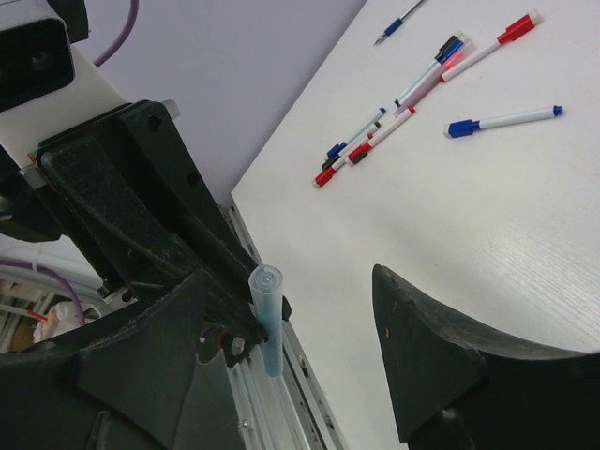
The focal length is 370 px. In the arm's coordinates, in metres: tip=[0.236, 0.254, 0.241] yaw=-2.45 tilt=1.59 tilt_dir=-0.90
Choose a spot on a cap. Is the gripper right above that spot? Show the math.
Cap: at (264, 298)
Where the gripper would land: (504, 391)
Offset right in the picture ≈ -0.020 m
Offset up in the picture ≈ 0.000 m
Picture right, in the arm's axes = (cos(yaw), sin(yaw)) = (cos(-2.45), sin(-2.45)) = (-0.770, -0.638)
Picture up, in the arm's axes = (-sin(yaw), cos(yaw)) = (0.638, -0.770)
Move = offset right · picture right + offset up · picture up = -0.020 · (-0.770, -0.638) + 0.000 · (0.638, -0.770) = (0.015, 0.013) m
New position = tip + move = (0.236, 0.254) + (0.015, 0.013) = (0.251, 0.267) m
Distance to move = √(0.015² + 0.013²) = 0.01985 m
Lined up (within 0.02 m)? 0.01985 < 0.02, so yes
